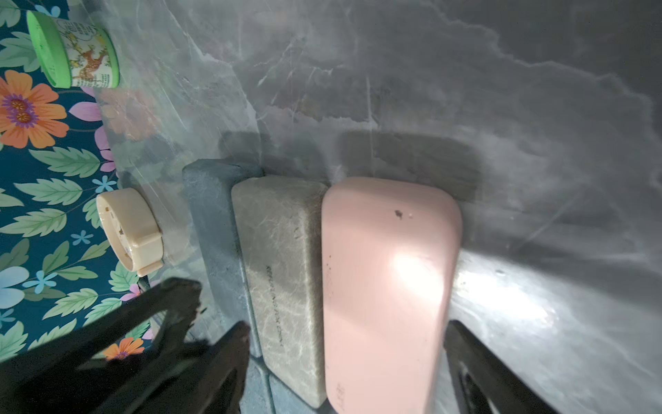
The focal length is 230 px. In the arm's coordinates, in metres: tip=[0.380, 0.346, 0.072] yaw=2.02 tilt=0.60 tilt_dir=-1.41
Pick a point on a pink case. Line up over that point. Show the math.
Pink case: at (387, 286)
Spot straight below the gripper: (369, 295)
Gap right in the picture ≈ 0.008 m
Gap up in the picture ≈ 0.008 m
Picture right, in the arm's axes = (cos(yaw), sin(yaw)) = (cos(2.02), sin(2.02)) = (-0.434, 0.901)
Picture up, in the arm's axes = (-sin(yaw), cos(yaw)) = (-0.901, -0.434)
Move = gap right × picture right + gap up × picture up = 0.008 × (-0.434, 0.901) + 0.008 × (-0.901, -0.434) = (-0.011, 0.004) m
New position = tip + move = (0.380, 0.346) + (-0.011, 0.004) = (0.369, 0.350) m
Length of the move = √((-0.011)² + 0.004²) = 0.012 m
Lined up already (within 0.02 m)? 0.012 < 0.02, so yes
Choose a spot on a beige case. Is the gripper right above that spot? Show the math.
Beige case: at (279, 251)
Spot straight below the gripper: (369, 295)
Gap right in the picture ≈ -0.060 m
Gap up in the picture ≈ 0.008 m
Picture right, in the arm's axes = (cos(yaw), sin(yaw)) = (cos(2.02), sin(2.02)) = (-0.434, 0.901)
Picture up, in the arm's axes = (-sin(yaw), cos(yaw)) = (-0.901, -0.434)
Move = gap right × picture right + gap up × picture up = -0.060 × (-0.434, 0.901) + 0.008 × (-0.901, -0.434) = (0.019, -0.058) m
New position = tip + move = (0.380, 0.346) + (0.019, -0.058) = (0.399, 0.288) m
Length of the move = √(0.019² + (-0.058)²) = 0.061 m
Lined up (within 0.02 m)? 0.061 ≥ 0.02, so no
